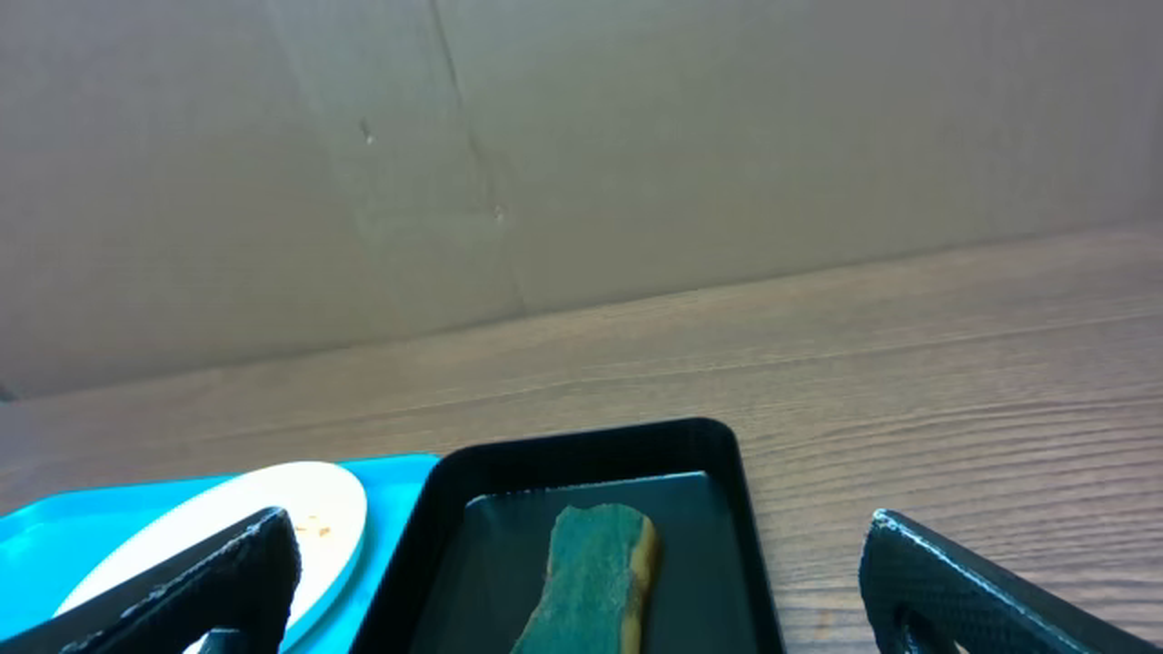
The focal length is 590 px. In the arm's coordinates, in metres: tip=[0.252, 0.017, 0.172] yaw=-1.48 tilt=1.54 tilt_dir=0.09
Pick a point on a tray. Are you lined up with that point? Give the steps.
Tray: at (458, 593)
Spot straight below the gripper: below the image
Offset right in the image ≈ -0.107 m
Offset up in the image ≈ 0.155 m
Image right, in the arm's axes = (cos(yaw), sin(yaw)) = (cos(-1.48), sin(-1.48)) = (0.091, -0.996)
Image up, in the arm's axes = (-sin(yaw), cos(yaw)) = (0.996, 0.091)
Move = offset right · image right + offset up · image up = -0.107 · (0.091, -0.996) + 0.155 · (0.996, 0.091) = (0.145, 0.121) m
Target = tip + move = (0.252, 0.017) + (0.145, 0.121) = (0.397, 0.138) m
Distance to move = √(0.145² + 0.121²) = 0.189 m
Lined up (within 0.02 m)? 0.189 ≥ 0.02, so no
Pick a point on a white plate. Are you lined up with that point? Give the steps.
White plate: at (309, 487)
Spot straight below the gripper: below the image
Offset right in the image ≈ -0.225 m
Offset up in the image ≈ 0.244 m
Image right, in the arm's axes = (cos(yaw), sin(yaw)) = (cos(-1.48), sin(-1.48)) = (0.091, -0.996)
Image up, in the arm's axes = (-sin(yaw), cos(yaw)) = (0.996, 0.091)
Move = offset right · image right + offset up · image up = -0.225 · (0.091, -0.996) + 0.244 · (0.996, 0.091) = (0.223, 0.246) m
Target = tip + move = (0.252, 0.017) + (0.223, 0.246) = (0.475, 0.263) m
Distance to move = √(0.223² + 0.246²) = 0.332 m
Lined up (within 0.02 m)? 0.332 ≥ 0.02, so no
